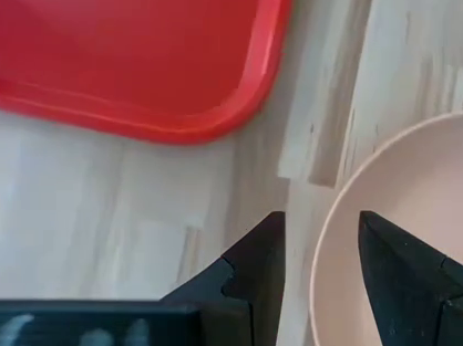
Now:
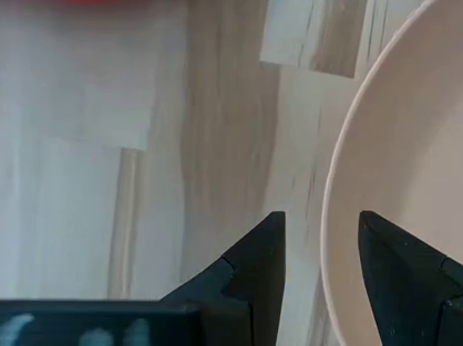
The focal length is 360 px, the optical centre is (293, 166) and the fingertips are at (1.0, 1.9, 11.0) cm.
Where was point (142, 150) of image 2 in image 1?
[200, 229]
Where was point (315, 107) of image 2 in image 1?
[310, 205]
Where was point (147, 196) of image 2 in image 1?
[201, 258]
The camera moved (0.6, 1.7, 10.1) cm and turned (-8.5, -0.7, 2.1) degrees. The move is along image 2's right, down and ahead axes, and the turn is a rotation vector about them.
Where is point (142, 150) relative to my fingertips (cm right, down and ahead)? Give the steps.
Match in image 1: (200, 229)
Lens distortion: small
With the camera's turn undone = (200, 229) rotated by (8.5, 0.7, -2.1) degrees = (207, 178)
Shift in x = 207 - 142 = 65 px
Pixels from centre = 207 - 293 = -86 px
Depth = (focal length × move right - pixels from centre × move ahead) / shift = (360 × 0.6 - (-86) × 10.1) / 65 = (216 - (-868.6)) / 65 = 1084.6 / 65 = 16.7 cm
Right of the camera = (x - centre x) × depth / focal length = (142 - 293) × 16.7 / 360 = -7.0 cm
Down from the camera = (y - centre y) × depth / focal length = (150 - 166) × 16.7 / 360 = -0.7 cm
Offset = (right, down, depth) - fingertips = (-7.0, -0.7, 16.7) - (1.0, 1.9, 11.0) = (-8.0, -2.6, 5.7) cm
Between the fingers? no
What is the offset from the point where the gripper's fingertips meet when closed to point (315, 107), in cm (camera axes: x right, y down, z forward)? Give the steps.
Match in image 1: (310, 205)
Lens distortion: small
With the camera's turn undone = (310, 205) rotated by (8.5, 0.7, -2.1) degrees = (315, 151)
Shift in y = 151 - 107 = 44 px
Pixels from centre = 151 - 166 = -15 px
Depth = (focal length × move down - pixels from centre × move ahead) / shift = (360 × 1.7 - (-15) × 10.1) / 44 = (612 - (-151.5)) / 44 = 763.5 / 44 = 17.4 cm
Right of the camera = (x - centre x) × depth / focal length = (315 - 293) × 17.4 / 360 = 1.1 cm
Down from the camera = (y - centre y) × depth / focal length = (107 - 166) × 17.4 / 360 = -2.9 cm
Offset = (right, down, depth) - fingertips = (1.1, -2.9, 17.4) - (1.0, 1.9, 11.0) = (0.1, -4.8, 6.4) cm
Between the fingers? no
